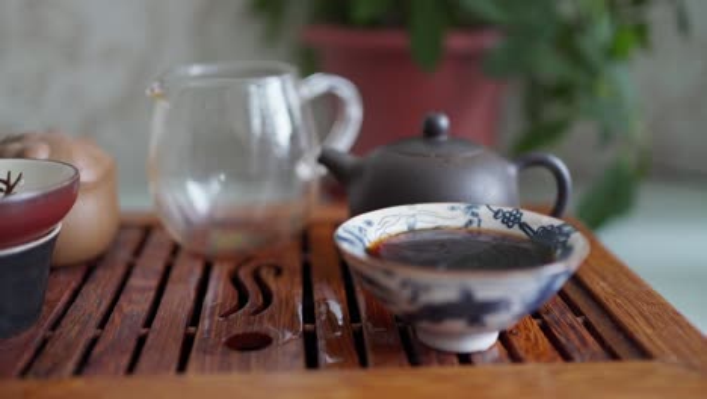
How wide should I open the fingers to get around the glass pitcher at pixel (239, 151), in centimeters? About 11.6 cm, judging by the image.
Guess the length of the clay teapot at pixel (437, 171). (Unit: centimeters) Somewhere around 12.2 cm.
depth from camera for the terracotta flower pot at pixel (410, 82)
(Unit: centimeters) 91.7 cm, roughly.
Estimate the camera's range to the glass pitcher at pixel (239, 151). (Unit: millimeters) Approximately 669 mm.
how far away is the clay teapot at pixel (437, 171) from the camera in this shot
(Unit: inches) Looks like 24.2 in.
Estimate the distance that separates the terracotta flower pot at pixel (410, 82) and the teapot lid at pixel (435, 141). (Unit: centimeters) About 29.1 cm apart.
